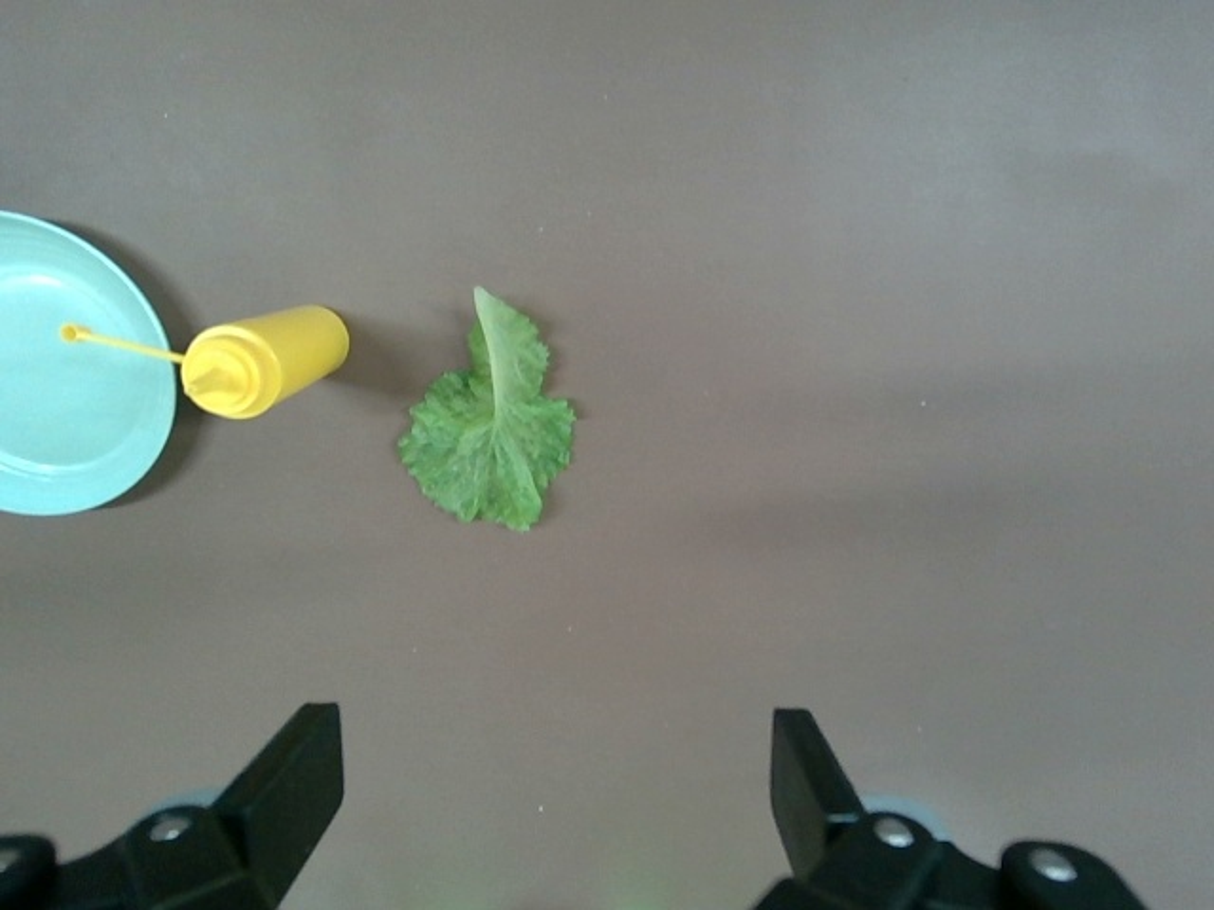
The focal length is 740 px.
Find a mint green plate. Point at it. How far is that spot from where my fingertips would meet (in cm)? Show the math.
Where the fingertips would meet: pixel (563, 725), depth ≈ 16.4 cm
Mint green plate: pixel (86, 408), depth ≈ 50.1 cm
Ahead = object depth − fingertip depth = 50.1 − 16.4 = 33.7 cm
Right of the fingertips ≈ -35.1 cm
Down from the fingertips ≈ -9.4 cm
Straight-line distance = √(ahead² + right² + down²) = √(33.7² + (-35.1)² + (-9.4)²) = 49.6 cm
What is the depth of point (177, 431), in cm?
51.5
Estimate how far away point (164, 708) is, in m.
0.573
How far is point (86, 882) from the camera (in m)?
0.101
